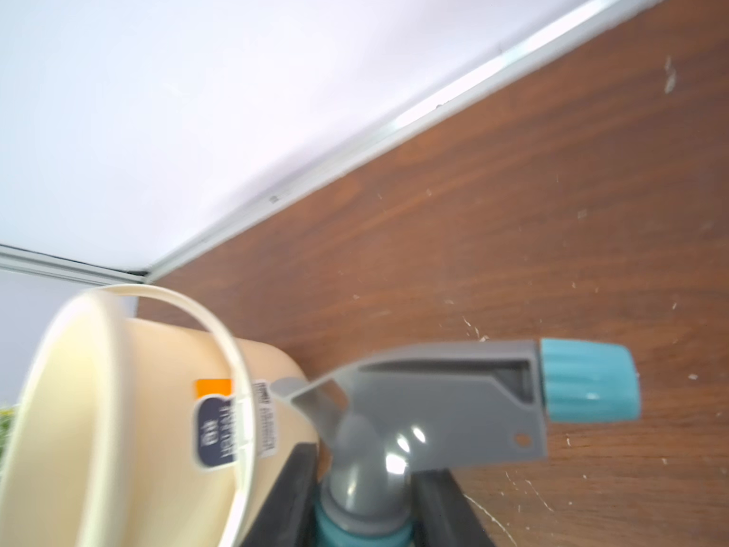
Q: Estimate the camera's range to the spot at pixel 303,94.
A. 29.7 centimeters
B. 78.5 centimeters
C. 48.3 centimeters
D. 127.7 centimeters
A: A
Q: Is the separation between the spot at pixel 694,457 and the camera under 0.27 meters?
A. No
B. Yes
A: B
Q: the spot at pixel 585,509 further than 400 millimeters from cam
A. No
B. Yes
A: A
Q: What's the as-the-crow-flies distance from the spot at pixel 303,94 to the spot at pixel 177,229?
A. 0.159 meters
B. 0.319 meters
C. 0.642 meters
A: B
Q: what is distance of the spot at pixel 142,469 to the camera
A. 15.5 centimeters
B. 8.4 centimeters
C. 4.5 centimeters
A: A
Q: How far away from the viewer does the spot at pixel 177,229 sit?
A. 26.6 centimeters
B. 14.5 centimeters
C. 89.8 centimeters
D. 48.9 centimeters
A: D
